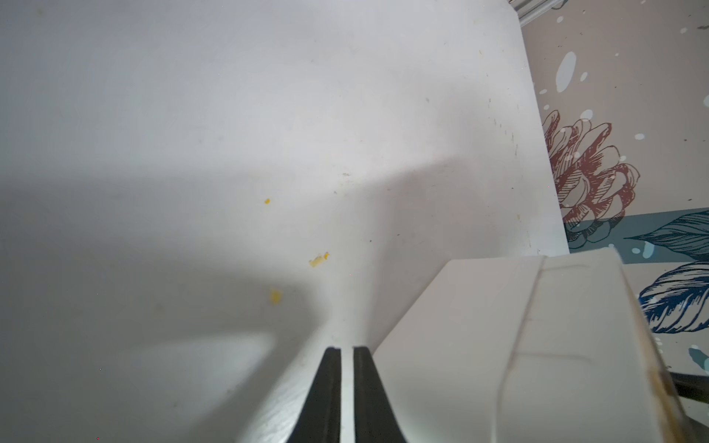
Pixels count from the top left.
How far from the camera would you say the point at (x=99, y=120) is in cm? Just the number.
7.5

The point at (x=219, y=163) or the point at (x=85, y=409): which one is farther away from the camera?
point at (x=219, y=163)

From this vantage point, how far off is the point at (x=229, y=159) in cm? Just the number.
9.7

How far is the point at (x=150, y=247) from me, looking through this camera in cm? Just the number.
7.8

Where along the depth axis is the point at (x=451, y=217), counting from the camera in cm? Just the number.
20.2

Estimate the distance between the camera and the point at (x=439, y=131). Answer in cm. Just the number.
21.1

